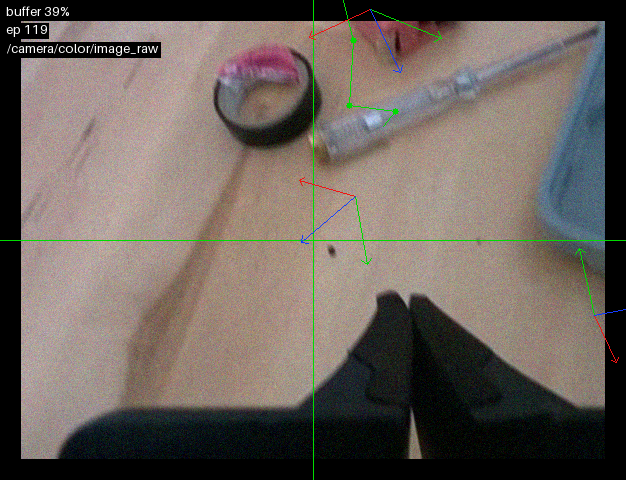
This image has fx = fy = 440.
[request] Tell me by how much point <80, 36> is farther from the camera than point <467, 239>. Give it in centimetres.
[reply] 9.0cm
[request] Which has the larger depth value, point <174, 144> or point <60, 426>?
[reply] point <174, 144>
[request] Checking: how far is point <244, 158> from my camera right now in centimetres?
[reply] 18.6cm
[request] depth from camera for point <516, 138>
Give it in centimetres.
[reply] 16.0cm
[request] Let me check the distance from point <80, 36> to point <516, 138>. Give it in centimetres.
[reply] 22.1cm
